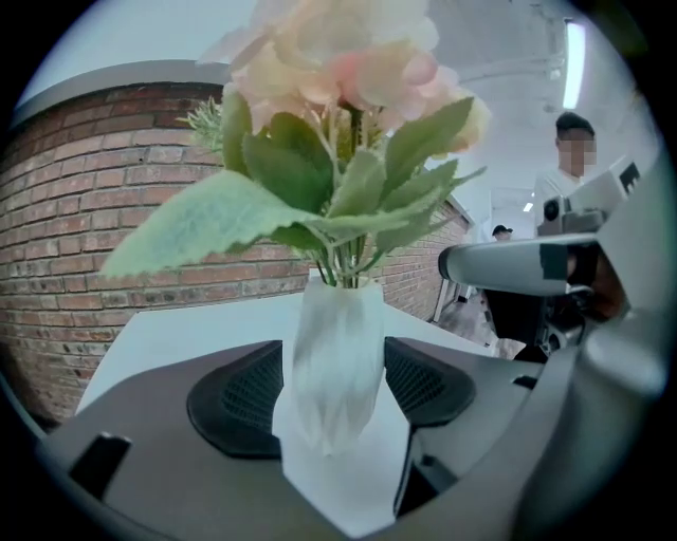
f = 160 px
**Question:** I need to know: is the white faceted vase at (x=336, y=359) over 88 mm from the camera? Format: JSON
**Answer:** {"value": false}

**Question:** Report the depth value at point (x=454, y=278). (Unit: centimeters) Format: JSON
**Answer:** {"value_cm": 8.3}

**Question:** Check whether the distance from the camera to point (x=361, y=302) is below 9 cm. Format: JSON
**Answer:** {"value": true}

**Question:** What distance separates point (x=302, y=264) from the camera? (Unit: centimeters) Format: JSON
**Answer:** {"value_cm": 59.0}

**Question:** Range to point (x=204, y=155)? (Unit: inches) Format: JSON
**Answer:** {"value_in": 12.5}

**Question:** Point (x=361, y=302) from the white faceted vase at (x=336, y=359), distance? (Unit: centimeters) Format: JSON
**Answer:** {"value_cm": 2.6}

